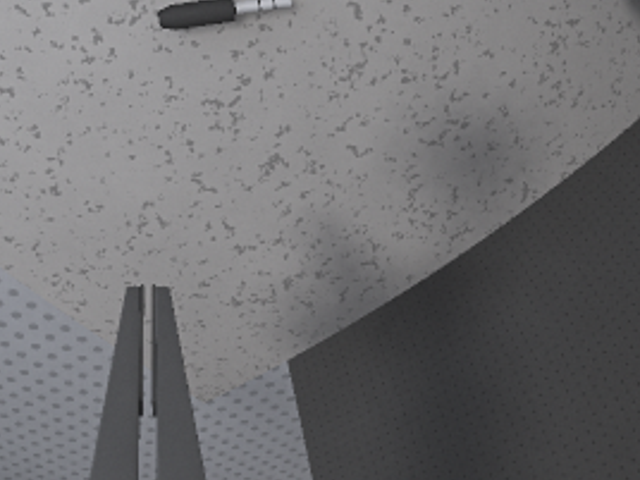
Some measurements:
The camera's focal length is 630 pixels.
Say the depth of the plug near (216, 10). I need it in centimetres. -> About 28.6 centimetres.
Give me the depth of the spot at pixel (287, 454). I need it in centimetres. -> 210.5 centimetres or so.
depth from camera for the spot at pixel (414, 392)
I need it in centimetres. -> I'd estimate 65.2 centimetres.
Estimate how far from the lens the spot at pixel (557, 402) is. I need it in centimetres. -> It's roughly 55.9 centimetres from the lens.
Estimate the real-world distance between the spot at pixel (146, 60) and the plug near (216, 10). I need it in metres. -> Around 0.049 metres, point to point.
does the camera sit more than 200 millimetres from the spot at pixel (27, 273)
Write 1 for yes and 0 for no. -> 1
